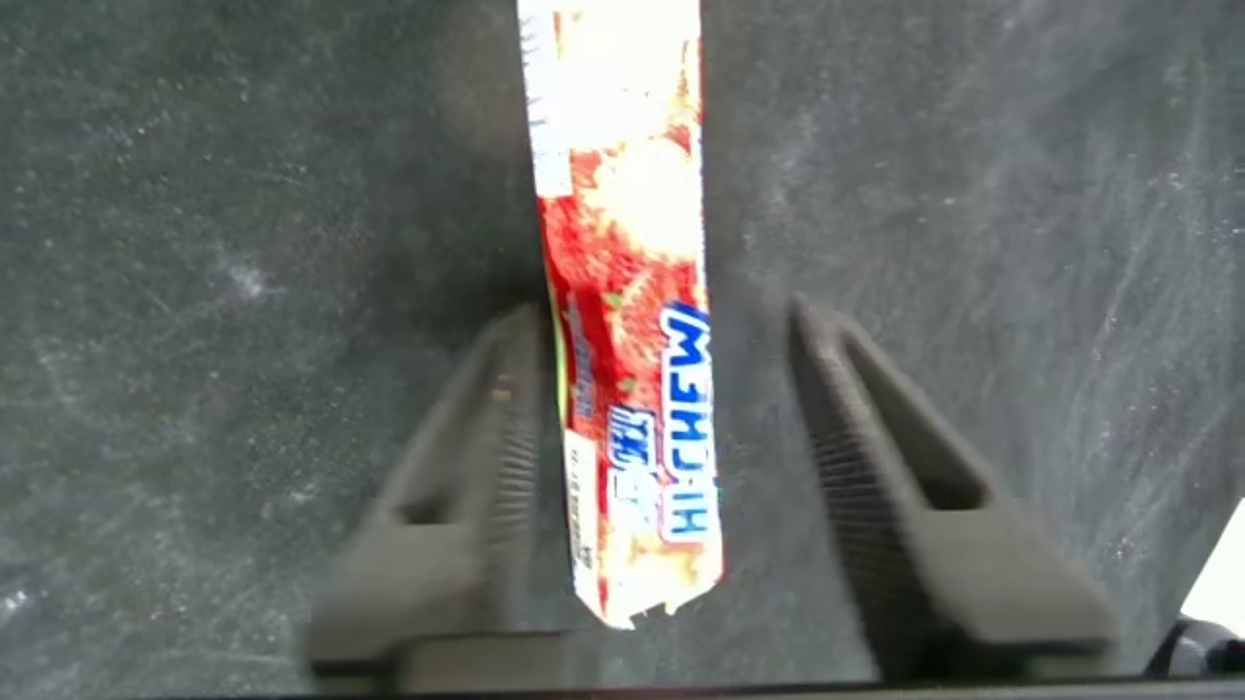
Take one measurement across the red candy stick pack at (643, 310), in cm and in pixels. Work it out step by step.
Actual size: about 2.6 cm
Edge pixels: (554, 314), (708, 308)
Apparent size = sqrt((708 - 554)^2 + (314 - 308)^2) = 154 px
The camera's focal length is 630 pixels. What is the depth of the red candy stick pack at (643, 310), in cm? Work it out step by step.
Distance = focal length * actual size / apparent size = 630 * 2.6 / 154 = 10.6 cm
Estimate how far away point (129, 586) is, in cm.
8.9
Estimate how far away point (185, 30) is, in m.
0.083
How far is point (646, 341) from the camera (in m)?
0.102
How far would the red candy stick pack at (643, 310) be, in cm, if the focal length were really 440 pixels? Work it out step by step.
Distance = focal length * actual size / apparent size = 440 * 2.6 / 154 = 7.4 cm
